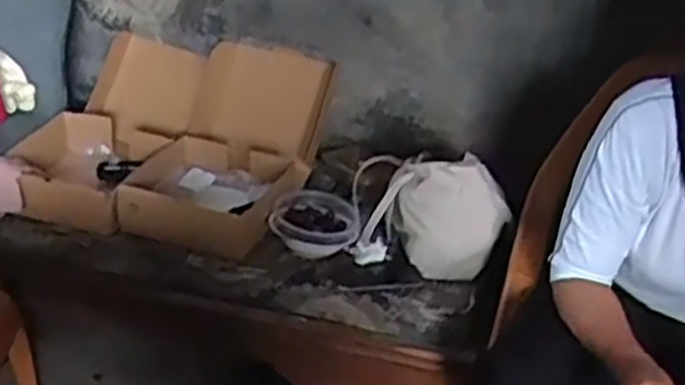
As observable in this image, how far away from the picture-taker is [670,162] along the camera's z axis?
1.238 m

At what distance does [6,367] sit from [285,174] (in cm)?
64.4

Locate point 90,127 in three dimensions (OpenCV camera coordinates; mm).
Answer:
(-535, -137, 1785)

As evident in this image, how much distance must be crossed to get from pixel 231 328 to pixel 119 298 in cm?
22.9

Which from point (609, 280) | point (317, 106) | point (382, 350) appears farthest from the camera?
point (317, 106)

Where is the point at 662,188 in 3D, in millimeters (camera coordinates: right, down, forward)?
(466, -7, 1247)

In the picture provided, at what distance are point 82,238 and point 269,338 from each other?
1.317 feet

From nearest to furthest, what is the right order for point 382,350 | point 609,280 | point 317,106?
point 609,280
point 382,350
point 317,106

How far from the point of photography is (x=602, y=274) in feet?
4.321

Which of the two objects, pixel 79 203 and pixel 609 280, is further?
pixel 79 203

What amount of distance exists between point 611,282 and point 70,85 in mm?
1300

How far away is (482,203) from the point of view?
1.550 meters

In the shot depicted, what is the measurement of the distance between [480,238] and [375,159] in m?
0.315

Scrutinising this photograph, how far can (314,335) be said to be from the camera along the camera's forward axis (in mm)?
1483

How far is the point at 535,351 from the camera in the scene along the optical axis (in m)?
1.302

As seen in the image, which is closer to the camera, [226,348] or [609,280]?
[609,280]

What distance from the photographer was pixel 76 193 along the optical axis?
5.096ft

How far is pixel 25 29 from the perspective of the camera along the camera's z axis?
1.892 m

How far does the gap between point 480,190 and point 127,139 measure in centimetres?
75.6

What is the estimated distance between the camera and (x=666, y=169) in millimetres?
1234

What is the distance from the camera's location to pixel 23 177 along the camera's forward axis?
1551 millimetres

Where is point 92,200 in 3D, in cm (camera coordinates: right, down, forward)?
(-46.0, 1.4, 155.2)

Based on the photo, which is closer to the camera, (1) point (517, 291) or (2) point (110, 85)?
(1) point (517, 291)
